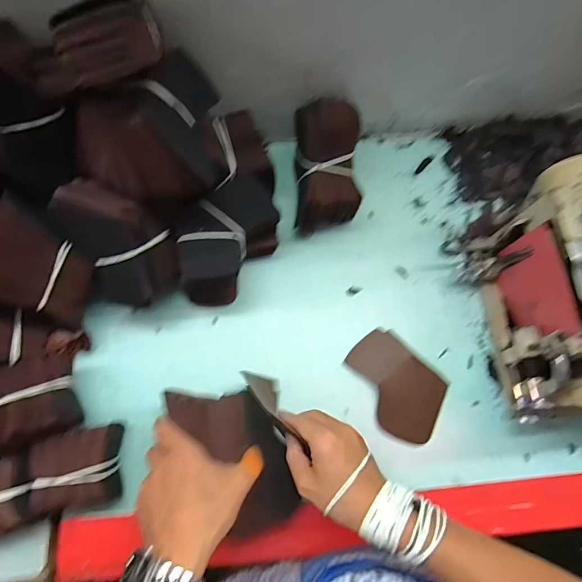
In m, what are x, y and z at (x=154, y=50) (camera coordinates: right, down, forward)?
(-0.122, -0.216, 0.349)

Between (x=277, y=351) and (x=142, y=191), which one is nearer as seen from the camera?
(x=142, y=191)

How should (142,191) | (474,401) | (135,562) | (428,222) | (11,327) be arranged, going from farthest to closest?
(428,222), (474,401), (11,327), (142,191), (135,562)

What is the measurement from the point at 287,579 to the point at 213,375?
0.765ft

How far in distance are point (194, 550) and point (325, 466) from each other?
0.124 meters

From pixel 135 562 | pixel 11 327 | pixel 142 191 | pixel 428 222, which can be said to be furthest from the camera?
pixel 428 222

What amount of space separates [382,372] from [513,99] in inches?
16.25

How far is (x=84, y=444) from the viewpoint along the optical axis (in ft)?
1.355

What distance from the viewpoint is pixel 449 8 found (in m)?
0.474

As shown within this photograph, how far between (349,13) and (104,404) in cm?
61.3

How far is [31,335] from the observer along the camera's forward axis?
1.460 ft

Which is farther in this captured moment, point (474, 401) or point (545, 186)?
point (474, 401)

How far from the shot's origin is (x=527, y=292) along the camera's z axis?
18.26 inches

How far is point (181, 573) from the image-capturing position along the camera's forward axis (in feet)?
0.915

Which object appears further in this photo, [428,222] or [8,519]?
[428,222]

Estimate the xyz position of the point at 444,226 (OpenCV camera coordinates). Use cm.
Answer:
(21.9, -9.2, 55.4)

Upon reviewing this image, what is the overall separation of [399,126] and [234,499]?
0.535 m

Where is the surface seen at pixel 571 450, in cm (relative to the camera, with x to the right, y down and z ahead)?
(34.3, 19.5, 47.6)

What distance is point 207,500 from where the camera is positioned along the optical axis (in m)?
0.327

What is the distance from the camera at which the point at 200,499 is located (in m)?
0.326

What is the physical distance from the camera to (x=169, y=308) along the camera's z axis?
506 millimetres

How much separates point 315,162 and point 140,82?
8.33 inches

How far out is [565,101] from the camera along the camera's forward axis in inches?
22.15
